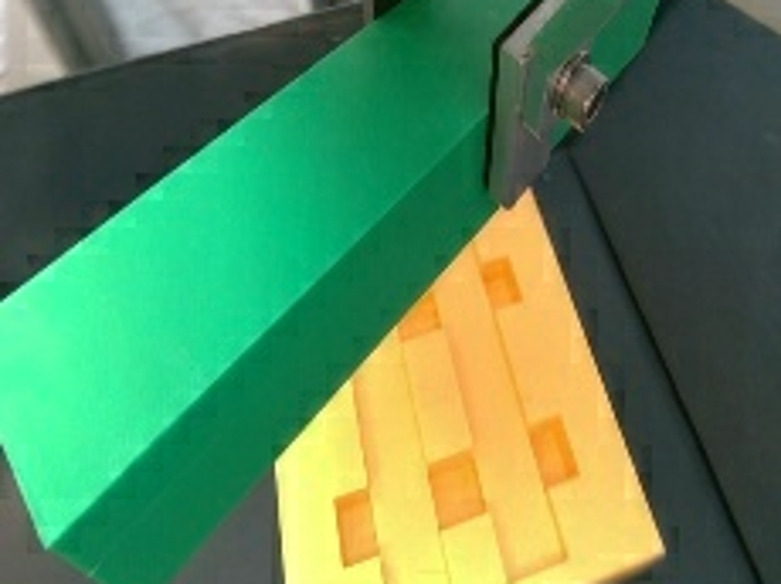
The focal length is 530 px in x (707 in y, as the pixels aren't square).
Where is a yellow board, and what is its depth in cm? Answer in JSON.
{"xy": [477, 480], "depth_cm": 36.4}
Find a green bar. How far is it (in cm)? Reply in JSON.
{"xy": [151, 375], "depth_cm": 9.4}
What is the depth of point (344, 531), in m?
0.34
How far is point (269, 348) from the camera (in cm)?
10.2
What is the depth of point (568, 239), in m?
0.49
